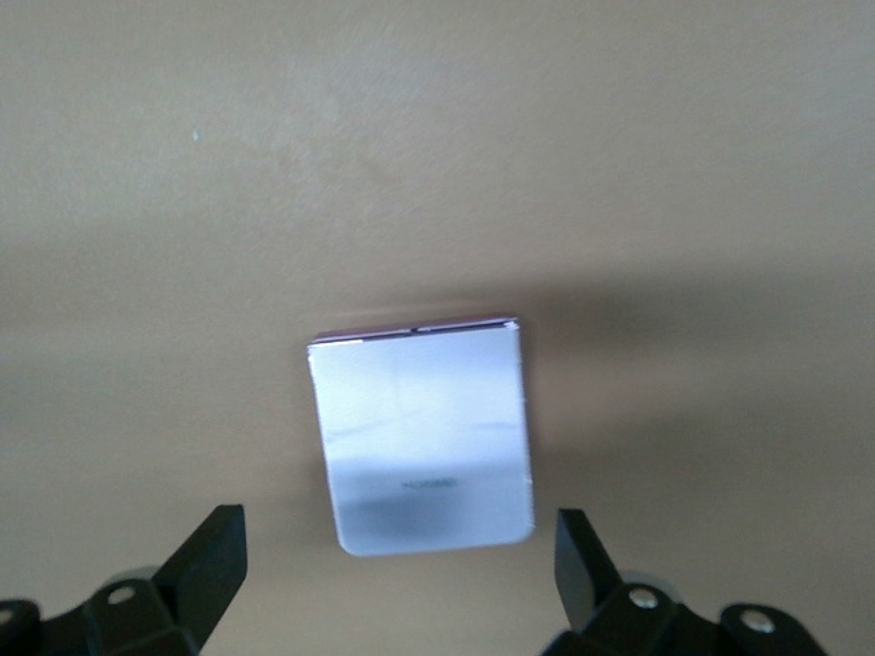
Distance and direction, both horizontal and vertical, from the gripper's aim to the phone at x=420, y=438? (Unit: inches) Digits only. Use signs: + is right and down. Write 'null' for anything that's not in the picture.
0.1, -0.8

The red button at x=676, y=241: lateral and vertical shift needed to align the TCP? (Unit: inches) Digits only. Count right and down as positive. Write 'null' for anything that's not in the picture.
null

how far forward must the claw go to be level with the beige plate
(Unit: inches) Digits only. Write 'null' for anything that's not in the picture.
null

